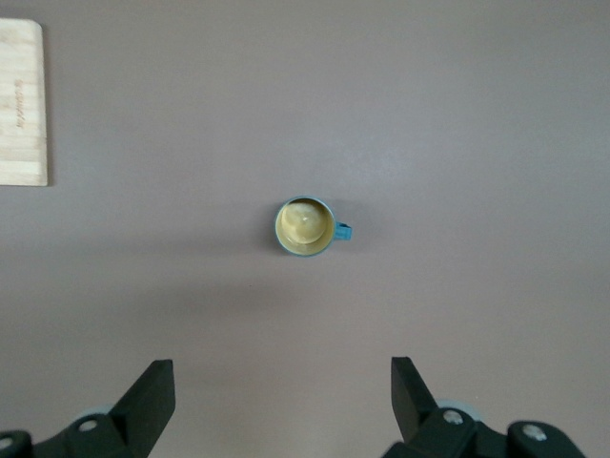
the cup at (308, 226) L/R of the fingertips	right
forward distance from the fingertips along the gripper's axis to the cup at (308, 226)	425 mm
